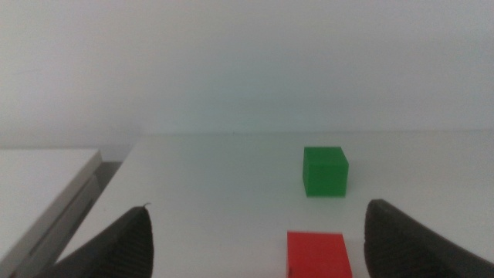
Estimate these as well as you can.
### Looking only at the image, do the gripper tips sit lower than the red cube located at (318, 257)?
No.

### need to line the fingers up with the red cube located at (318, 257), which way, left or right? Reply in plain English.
To reach the red cube located at (318, 257), the hand has to go right.

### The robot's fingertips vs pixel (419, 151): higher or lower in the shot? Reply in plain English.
In the shot, the robot's fingertips appear lower than pixel (419, 151).

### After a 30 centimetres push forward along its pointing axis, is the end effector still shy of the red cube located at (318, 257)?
No

